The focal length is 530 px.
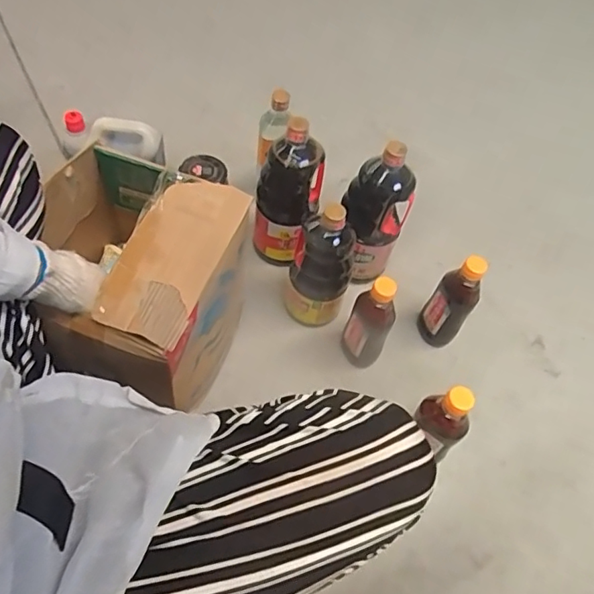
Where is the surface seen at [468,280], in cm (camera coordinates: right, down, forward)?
(25.9, -2.5, 81.0)

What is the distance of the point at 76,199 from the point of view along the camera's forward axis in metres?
0.737

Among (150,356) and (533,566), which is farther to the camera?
(533,566)

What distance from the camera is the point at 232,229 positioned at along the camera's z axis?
656mm

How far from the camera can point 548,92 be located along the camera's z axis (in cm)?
150.7

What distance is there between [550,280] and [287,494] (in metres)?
0.820

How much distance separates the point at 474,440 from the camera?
85.0cm

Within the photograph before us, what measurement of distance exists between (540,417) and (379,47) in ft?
3.940

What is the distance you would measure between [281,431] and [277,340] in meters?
0.509

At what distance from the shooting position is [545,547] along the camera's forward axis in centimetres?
77.9

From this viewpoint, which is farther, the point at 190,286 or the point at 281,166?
the point at 281,166

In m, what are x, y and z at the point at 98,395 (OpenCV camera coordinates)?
(-0.190, 0.094, 0.508)

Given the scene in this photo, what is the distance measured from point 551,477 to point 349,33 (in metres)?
1.372

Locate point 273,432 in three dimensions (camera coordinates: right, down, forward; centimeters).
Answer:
(-2.0, 11.4, 45.0)

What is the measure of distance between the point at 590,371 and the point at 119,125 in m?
0.908

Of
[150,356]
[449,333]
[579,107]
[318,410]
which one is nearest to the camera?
[318,410]

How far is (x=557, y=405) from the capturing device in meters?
0.910

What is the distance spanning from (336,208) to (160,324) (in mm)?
308

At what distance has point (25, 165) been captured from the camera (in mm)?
587

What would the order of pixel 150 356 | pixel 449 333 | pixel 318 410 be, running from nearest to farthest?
1. pixel 318 410
2. pixel 150 356
3. pixel 449 333

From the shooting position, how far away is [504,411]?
0.886m

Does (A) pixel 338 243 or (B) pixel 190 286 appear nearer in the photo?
(B) pixel 190 286

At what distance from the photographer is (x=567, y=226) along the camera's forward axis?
3.617 feet
